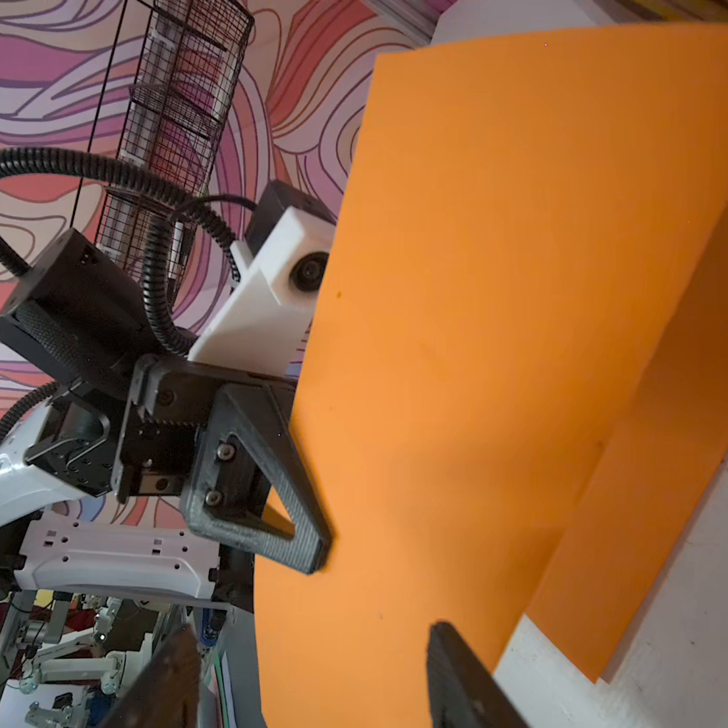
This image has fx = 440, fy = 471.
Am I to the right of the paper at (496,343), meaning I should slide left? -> No
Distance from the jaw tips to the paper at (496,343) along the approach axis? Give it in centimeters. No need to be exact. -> Estimated 4cm.
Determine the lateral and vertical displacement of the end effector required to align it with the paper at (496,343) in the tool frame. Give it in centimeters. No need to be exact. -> You'd move 4cm to the right and 5cm up.
